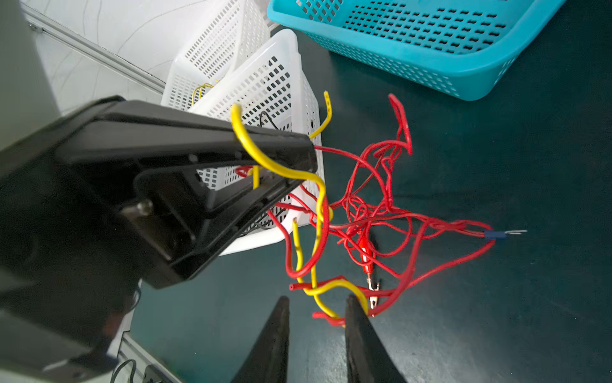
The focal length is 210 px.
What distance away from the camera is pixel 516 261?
0.586ft

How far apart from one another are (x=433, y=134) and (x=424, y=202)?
0.075 meters

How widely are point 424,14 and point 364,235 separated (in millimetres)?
287

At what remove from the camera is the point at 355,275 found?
25.7 centimetres

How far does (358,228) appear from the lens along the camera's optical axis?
0.259 meters

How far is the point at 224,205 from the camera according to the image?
0.111 meters

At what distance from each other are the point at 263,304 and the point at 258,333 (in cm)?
3.7

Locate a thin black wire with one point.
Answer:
[274, 125]

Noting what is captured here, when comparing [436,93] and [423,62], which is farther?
[436,93]

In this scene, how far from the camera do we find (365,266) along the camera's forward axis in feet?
0.825

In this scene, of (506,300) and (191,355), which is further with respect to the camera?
(191,355)

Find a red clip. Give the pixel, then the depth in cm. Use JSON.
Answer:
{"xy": [364, 255], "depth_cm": 24.7}

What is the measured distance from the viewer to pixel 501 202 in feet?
0.638

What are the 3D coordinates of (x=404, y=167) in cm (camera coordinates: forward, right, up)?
(25.5, 10.8, 2.2)

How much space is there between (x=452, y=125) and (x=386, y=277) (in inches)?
6.74

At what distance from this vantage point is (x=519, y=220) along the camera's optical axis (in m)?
0.184

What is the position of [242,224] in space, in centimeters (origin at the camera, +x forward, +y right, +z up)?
(10.9, -3.6, -1.8)

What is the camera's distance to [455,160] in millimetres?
226

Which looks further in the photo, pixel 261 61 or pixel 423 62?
pixel 261 61
